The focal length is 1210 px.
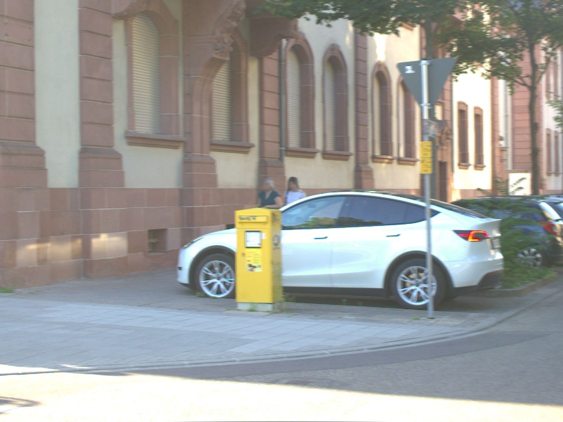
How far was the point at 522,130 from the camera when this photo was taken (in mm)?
61903

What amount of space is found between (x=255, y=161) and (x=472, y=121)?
21766mm

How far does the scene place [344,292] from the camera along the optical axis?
55.1ft

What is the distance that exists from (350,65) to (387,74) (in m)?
4.04

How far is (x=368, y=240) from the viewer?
649 inches

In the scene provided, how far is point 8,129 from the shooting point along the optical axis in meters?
17.3

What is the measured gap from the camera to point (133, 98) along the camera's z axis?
21.0 meters

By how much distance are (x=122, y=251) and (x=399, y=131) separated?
17832 millimetres

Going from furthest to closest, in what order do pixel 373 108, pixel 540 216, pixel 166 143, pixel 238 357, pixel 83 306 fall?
pixel 373 108, pixel 166 143, pixel 540 216, pixel 83 306, pixel 238 357

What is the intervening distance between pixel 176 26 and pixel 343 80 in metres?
10.3

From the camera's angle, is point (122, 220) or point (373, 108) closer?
point (122, 220)

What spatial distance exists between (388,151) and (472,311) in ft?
66.5

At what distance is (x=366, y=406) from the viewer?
28.5ft

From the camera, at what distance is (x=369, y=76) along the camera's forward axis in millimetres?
33328

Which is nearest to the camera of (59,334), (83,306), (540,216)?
(59,334)

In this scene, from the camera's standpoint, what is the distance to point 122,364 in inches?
434

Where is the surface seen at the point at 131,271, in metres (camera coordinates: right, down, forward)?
(-2.55, 1.02, 20.39)

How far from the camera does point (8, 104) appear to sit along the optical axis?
17304mm

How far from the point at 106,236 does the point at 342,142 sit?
13635 millimetres

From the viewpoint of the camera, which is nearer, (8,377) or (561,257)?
(8,377)

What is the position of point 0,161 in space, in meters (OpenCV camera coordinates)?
(-4.01, -0.69, 17.17)

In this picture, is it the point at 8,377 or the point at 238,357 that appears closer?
the point at 8,377

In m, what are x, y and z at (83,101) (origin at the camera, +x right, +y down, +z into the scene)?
(-3.20, -1.77, 19.46)
